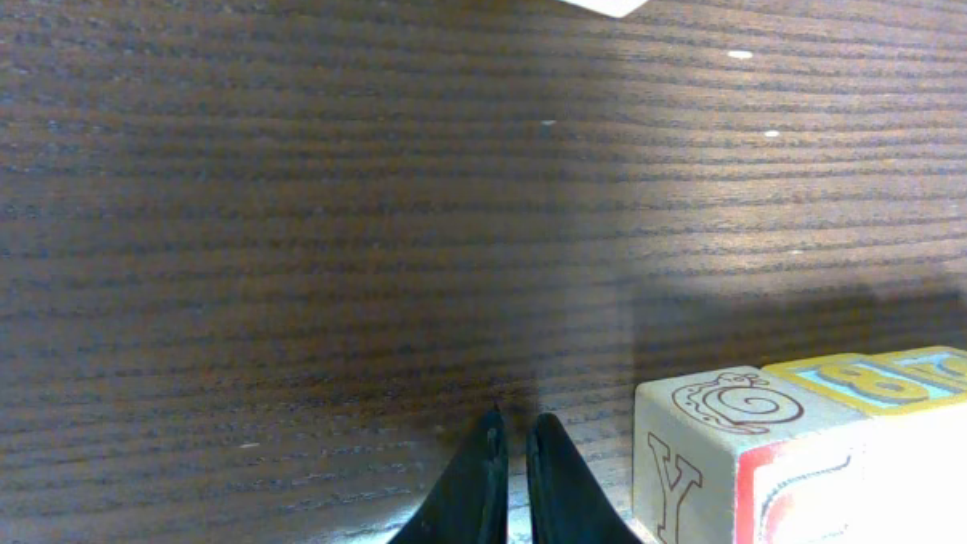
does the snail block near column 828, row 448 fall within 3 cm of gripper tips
nope
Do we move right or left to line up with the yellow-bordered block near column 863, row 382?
right
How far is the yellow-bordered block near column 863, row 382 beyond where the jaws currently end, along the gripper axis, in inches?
roughly 0.4 in
